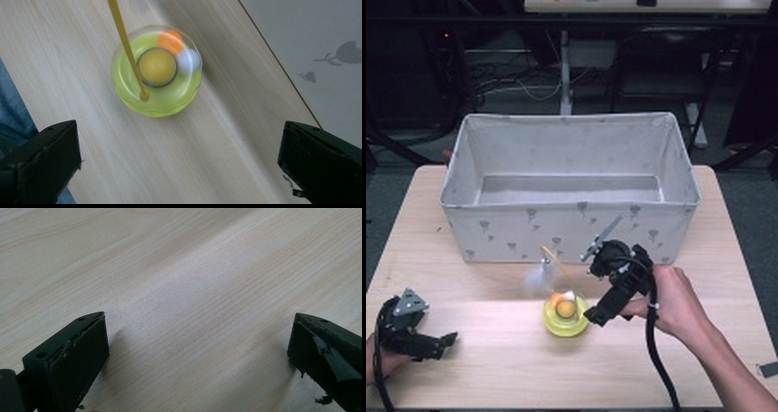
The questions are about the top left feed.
The real-world width of the toy near (156, 71) is close to 34 mm.
The toy near (156, 71) has a depth from the camera of 182 mm.
